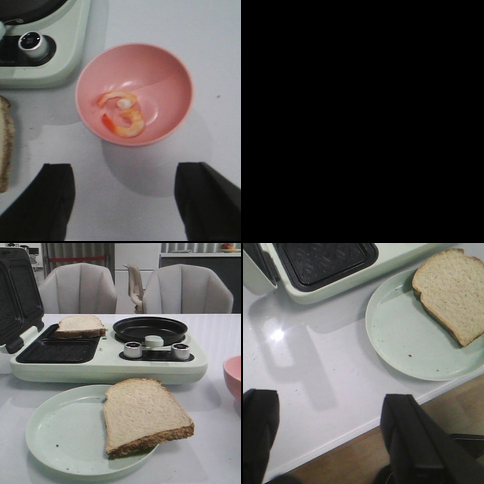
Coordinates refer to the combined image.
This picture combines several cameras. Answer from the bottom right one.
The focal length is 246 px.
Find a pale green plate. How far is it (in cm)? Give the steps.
Pixel: (396, 343)
Endpoints: (373, 293), (473, 372)
Span in the image = √((473 - 373)² + (372 - 293)²) = 127 px
Physical span ≈ 17.8 cm
Distance from the camera = focal length · physical span / span in the image = 246 · 17.8 / 127 = 34.5 cm
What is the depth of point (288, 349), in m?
0.383
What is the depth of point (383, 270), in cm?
37.5
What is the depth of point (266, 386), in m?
0.364
